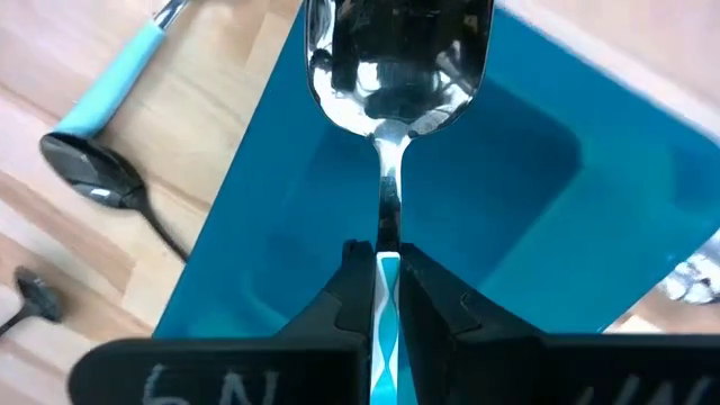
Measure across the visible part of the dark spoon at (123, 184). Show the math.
Real span ≈ 2.4 cm
Edge pixels: (109, 206), (134, 168)
Apparent span = √((134 − 109)² + (206 − 168)²) = 45 px
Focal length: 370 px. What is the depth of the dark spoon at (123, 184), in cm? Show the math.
Depth = focal length × real span ÷ apparent span = 370 × 2.4 ÷ 45 = 19.7 cm
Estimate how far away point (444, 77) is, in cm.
8.6
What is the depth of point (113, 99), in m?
0.185
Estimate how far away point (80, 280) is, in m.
0.237
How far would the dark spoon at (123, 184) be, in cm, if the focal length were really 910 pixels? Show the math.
Depth = focal length × real span ÷ apparent span = 910 × 2.4 ÷ 45 = 48.5 cm
